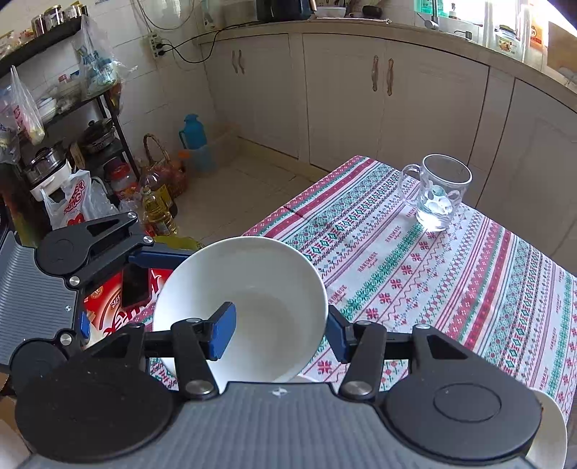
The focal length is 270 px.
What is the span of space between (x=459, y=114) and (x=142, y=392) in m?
0.973

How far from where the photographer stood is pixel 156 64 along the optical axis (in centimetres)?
118.6

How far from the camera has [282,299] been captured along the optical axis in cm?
16.4

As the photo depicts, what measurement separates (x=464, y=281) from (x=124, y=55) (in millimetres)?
1752

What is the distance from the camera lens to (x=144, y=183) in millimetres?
1152

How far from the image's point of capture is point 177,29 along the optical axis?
44.14 inches

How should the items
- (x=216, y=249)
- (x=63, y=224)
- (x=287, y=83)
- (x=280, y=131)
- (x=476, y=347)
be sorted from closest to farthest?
(x=216, y=249)
(x=476, y=347)
(x=63, y=224)
(x=287, y=83)
(x=280, y=131)

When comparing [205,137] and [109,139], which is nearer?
[109,139]

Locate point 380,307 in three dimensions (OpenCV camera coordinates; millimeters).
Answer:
(119, 70, 299)

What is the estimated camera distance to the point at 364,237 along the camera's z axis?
1.238ft

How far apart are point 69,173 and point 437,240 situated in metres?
1.369

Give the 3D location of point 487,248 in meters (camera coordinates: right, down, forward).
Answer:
(0.329, -0.001, 0.333)

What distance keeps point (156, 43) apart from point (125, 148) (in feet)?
2.224

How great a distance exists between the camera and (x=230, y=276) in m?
0.170

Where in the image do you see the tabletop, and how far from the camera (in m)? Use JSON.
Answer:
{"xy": [414, 274], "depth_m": 0.323}

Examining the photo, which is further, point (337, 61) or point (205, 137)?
point (205, 137)

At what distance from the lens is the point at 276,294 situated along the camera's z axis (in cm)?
16.7

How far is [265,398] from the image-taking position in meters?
0.053
